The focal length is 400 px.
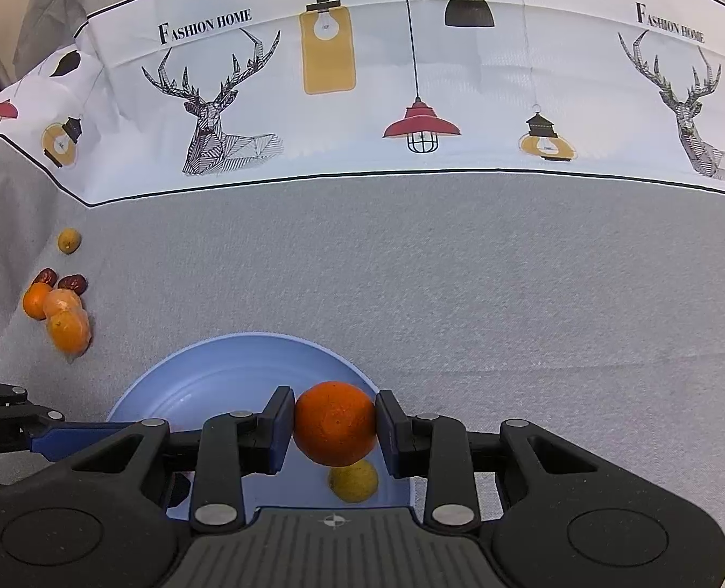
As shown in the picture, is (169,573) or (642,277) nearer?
(169,573)

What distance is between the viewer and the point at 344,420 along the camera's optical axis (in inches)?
5.09

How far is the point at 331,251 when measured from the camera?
0.33 meters

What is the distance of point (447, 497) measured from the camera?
6.3cm

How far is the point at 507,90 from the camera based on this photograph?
15.60 inches

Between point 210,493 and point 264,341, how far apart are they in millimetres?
194

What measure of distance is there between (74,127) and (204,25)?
21.8 cm

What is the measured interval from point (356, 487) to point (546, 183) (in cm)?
31.8

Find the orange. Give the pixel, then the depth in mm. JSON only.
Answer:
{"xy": [335, 422], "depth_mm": 129}

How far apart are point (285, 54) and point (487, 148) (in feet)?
0.86

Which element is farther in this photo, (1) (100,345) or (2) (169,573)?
(1) (100,345)

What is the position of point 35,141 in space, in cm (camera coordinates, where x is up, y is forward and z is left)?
(18.9, 33.9, 38.8)

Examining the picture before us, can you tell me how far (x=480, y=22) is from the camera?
1.222ft

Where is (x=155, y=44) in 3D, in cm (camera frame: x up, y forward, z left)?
(33.8, 41.0, 26.8)

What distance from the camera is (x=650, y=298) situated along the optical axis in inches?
10.35

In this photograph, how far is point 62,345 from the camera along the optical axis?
0.875 ft

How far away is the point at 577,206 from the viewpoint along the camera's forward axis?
33.0 cm

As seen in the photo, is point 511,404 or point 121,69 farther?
point 121,69
